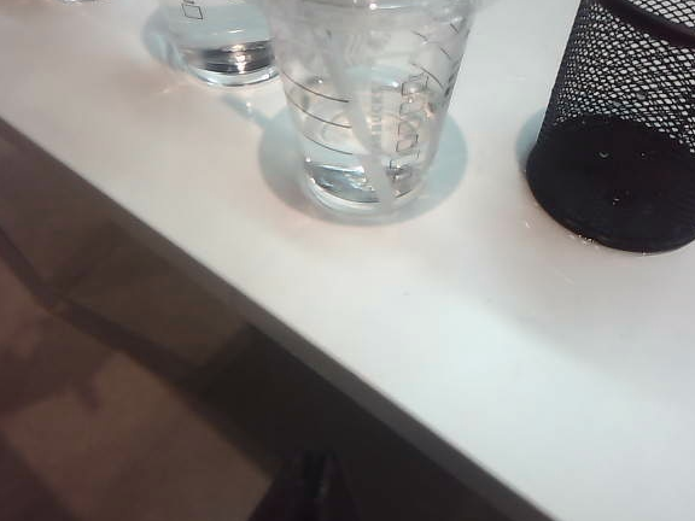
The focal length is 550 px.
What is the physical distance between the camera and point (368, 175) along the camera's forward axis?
0.770 feet

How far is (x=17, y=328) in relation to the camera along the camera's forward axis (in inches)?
36.24

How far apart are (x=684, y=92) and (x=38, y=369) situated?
3.099ft

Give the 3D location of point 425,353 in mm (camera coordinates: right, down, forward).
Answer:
(29, 35, 206)

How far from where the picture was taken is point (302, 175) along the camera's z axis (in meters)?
0.263

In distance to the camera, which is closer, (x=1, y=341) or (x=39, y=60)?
(x=39, y=60)

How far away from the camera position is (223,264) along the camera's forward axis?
0.761ft

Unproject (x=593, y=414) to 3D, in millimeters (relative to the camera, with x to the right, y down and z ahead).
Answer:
(86, 54, 191)

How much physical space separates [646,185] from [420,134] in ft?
0.290

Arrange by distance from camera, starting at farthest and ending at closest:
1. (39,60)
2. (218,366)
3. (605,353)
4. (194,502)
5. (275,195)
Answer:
(218,366)
(194,502)
(39,60)
(275,195)
(605,353)

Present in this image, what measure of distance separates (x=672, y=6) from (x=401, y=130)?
4.46 inches

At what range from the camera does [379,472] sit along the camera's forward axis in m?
0.763

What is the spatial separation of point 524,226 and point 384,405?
103mm

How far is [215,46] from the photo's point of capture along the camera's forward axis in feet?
0.928

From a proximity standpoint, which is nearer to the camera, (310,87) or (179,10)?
(310,87)

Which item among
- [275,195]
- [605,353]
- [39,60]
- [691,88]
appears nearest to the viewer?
[691,88]

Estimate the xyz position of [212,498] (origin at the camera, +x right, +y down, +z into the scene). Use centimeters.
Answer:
(-18.1, 32.1, 75.4)

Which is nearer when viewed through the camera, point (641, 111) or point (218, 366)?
point (641, 111)

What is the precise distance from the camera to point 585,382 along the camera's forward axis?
19.8cm

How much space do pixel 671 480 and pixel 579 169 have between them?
0.119 metres

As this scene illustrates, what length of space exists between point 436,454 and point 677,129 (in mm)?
142

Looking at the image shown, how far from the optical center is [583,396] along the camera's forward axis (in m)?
0.195

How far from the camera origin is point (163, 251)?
0.248 meters
